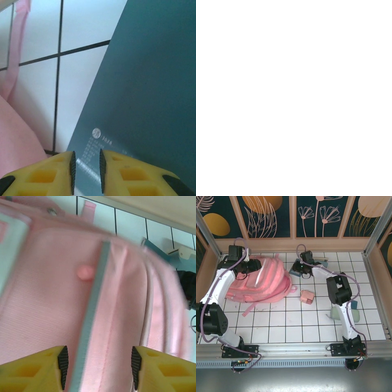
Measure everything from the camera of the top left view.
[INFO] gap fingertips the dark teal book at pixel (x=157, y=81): 6.2 centimetres
